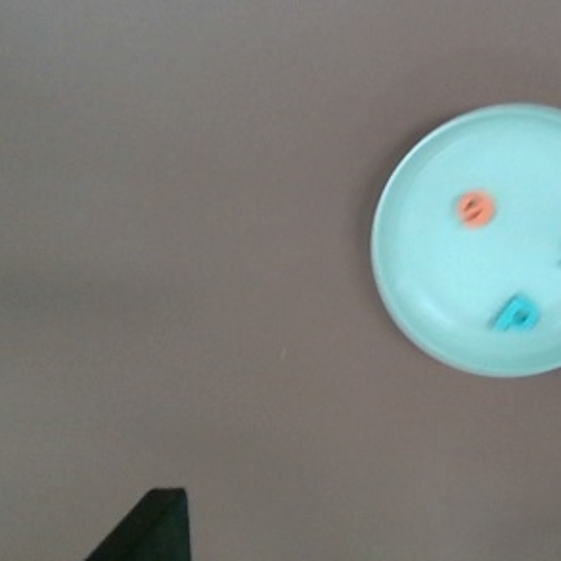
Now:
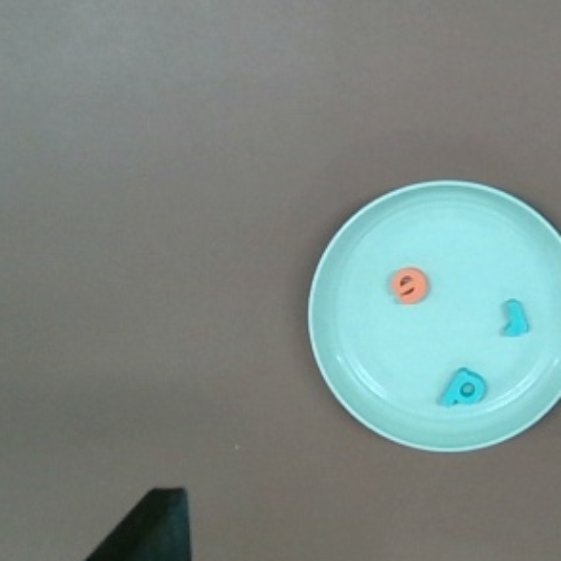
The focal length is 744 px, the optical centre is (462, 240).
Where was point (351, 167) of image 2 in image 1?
[427, 81]
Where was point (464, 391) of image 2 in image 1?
[517, 317]
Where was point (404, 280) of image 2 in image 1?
[470, 204]
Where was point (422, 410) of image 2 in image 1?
[473, 334]
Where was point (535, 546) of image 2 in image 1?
out of view
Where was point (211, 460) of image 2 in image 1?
[256, 364]
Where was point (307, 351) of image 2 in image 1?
[363, 265]
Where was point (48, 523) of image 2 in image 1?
[86, 412]
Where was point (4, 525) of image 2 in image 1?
[42, 411]
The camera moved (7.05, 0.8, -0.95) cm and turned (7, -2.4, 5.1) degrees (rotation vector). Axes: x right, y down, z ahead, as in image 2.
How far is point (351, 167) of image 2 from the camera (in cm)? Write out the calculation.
In image 1: (427, 81)
Lens distortion: small
With the camera's turn undone = (427, 81) rotated by (-7, 2.4, -5.1) degrees = (449, 176)
Parallax in x = 449 - 351 = 98 px
Pixels from centre = 449 - 462 = -13 px
Depth = (focal length * move right - pixels from centre * move ahead) / parallax = (744 * 7.05 - (-13) * (-0.95)) / 98 = (5245.2 - 12.35) / 98 = 5232.85 / 98 = 53.4 cm
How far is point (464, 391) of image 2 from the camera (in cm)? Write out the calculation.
In image 1: (517, 317)
Lens distortion: small
With the camera's turn undone = (517, 317) rotated by (-7, 2.4, -5.1) degrees = (561, 404)
Parallax in x = 561 - 464 = 97 px
Pixels from centre = 561 - 462 = 99 px
Depth = (focal length * move right - pixels from centre * move ahead) / parallax = (744 * 7.05 - 99 * (-0.95)) / 97 = (5245.2 - (-94.05)) / 97 = 5339.25 / 97 = 55.0 cm
